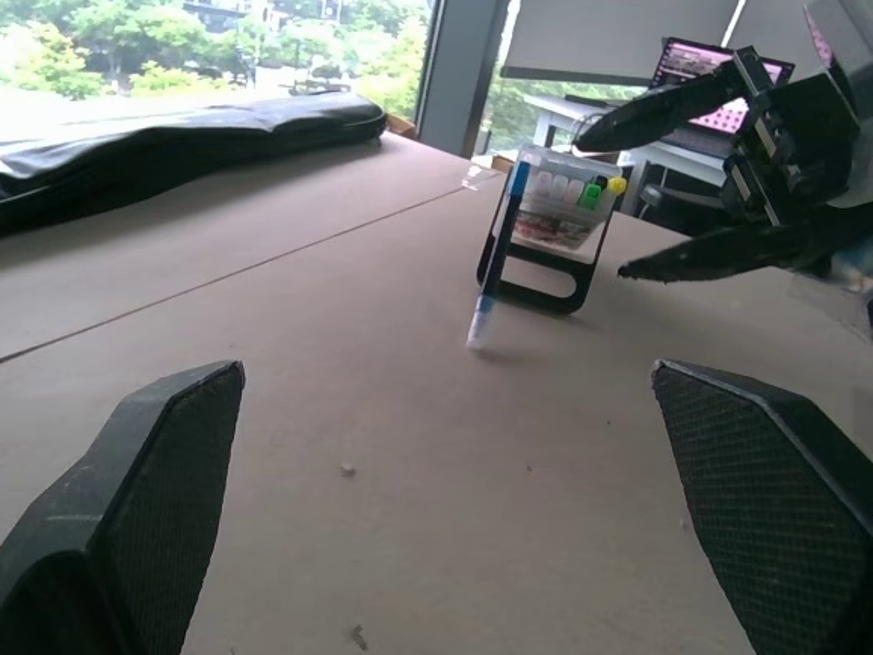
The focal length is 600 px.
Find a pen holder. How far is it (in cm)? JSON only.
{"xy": [573, 190], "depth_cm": 35.5}
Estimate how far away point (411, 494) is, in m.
0.233
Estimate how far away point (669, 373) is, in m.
0.101
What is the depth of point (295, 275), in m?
0.374
